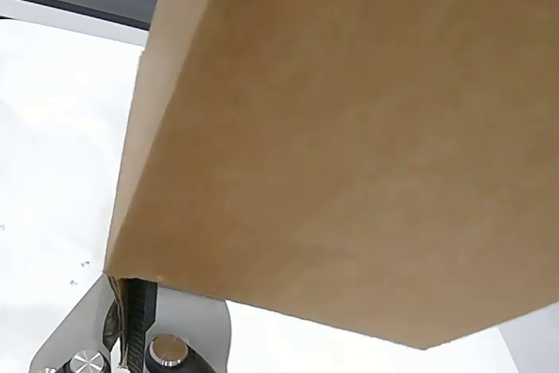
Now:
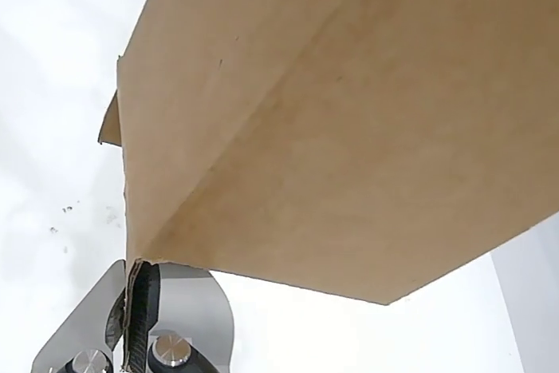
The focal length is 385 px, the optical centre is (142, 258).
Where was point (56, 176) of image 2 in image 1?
[70, 235]
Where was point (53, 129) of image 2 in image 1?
[65, 195]
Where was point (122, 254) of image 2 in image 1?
hidden
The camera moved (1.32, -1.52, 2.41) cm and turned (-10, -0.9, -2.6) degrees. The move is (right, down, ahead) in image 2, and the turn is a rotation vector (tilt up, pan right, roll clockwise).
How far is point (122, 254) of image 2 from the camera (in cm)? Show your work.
Same point in image 1: hidden, so can't triangulate
Estimated depth: about 29.4 cm
